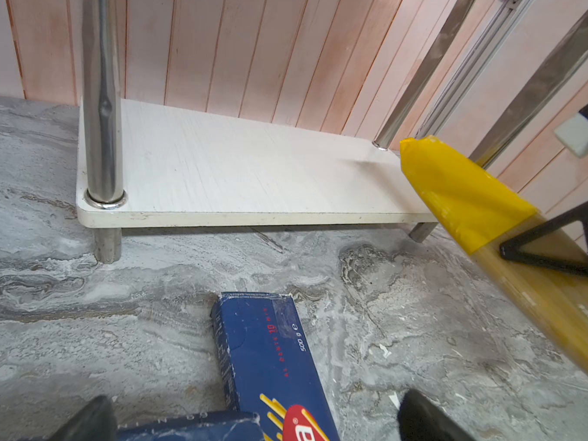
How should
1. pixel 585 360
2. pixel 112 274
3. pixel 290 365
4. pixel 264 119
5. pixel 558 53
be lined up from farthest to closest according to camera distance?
pixel 264 119 > pixel 558 53 > pixel 585 360 > pixel 112 274 > pixel 290 365

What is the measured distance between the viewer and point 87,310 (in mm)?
209

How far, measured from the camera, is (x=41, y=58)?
1.271ft

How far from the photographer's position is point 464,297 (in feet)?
1.46

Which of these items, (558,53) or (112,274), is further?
(558,53)

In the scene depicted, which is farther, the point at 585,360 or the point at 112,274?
the point at 585,360

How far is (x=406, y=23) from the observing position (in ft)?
2.17

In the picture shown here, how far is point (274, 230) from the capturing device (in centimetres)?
37.8

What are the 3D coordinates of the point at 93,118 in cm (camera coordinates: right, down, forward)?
(-12.9, -6.1, 17.5)

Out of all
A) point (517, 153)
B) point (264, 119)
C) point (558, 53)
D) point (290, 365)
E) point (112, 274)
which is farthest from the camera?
point (517, 153)

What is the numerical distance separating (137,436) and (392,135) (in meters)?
0.55

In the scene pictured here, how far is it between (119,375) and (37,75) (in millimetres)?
444

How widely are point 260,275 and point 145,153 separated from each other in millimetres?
166

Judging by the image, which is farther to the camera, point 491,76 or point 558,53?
point 491,76

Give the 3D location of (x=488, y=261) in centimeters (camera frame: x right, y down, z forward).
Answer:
(19.6, 4.1, 32.7)

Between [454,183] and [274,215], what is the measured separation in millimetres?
213

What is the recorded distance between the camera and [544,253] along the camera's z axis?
0.31 metres

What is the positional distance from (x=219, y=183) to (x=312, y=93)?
0.43 m

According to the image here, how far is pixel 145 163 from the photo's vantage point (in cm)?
26.8

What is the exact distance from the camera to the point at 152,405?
0.604 ft

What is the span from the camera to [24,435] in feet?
0.47

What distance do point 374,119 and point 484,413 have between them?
63.6 cm

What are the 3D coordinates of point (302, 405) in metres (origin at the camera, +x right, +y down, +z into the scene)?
(0.004, 0.116, 0.189)
